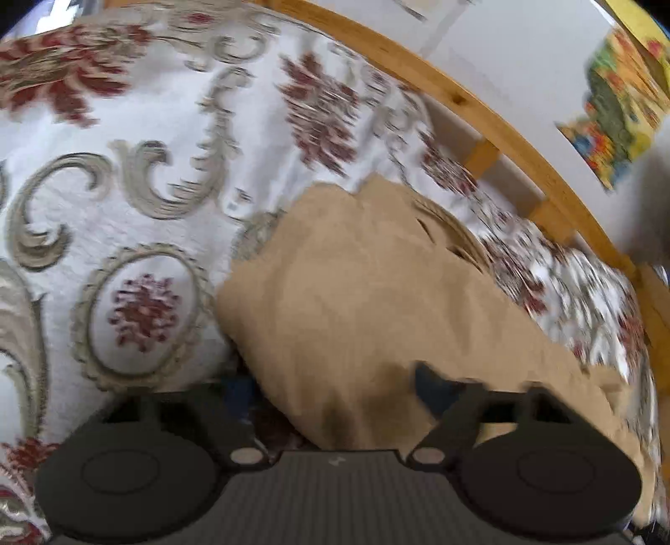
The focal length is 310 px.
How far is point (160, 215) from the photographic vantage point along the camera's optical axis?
0.155 meters

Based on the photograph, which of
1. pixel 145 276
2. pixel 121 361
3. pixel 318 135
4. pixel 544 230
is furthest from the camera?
pixel 544 230

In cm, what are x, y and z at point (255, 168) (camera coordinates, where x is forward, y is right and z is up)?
(22.0, -6.4, 9.3)

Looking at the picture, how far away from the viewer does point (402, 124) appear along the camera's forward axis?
0.438 m

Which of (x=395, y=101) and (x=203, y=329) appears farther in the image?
(x=395, y=101)

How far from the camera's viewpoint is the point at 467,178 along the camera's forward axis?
0.506m

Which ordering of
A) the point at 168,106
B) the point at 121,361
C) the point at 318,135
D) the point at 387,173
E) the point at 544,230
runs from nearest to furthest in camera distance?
the point at 121,361
the point at 168,106
the point at 318,135
the point at 387,173
the point at 544,230

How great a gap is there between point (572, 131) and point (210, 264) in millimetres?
743

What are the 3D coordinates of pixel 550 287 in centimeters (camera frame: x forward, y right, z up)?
(41.5, 33.4, 0.5)

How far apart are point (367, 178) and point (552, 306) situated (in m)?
0.335

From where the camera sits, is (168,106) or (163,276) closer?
(163,276)

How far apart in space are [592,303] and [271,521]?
628mm

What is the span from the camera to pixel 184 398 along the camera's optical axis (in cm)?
8.3

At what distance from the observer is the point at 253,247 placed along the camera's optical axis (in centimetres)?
19.3

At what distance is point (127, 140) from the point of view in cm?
14.0

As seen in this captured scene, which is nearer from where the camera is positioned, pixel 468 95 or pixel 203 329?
pixel 203 329

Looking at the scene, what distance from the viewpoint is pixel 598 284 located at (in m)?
0.472

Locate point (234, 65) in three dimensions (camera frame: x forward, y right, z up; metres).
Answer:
(0.227, -0.099, 0.213)

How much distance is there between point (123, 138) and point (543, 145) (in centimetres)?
72.2

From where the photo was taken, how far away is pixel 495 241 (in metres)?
0.426

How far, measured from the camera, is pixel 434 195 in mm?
427

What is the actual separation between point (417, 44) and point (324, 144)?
15.31 inches

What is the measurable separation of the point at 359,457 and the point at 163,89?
0.833ft
